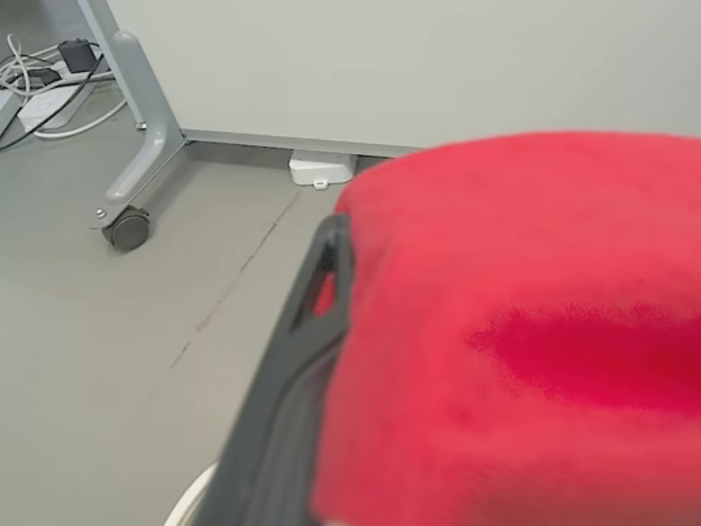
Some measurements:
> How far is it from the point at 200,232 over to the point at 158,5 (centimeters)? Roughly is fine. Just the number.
31
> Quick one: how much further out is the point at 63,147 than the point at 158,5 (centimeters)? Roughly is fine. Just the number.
36
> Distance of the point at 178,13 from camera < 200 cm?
yep
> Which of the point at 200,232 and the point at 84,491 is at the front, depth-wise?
point at 84,491
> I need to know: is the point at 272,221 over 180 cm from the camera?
nope
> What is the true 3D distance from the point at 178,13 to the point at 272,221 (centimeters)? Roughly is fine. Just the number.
30
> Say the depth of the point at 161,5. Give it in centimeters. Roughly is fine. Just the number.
79
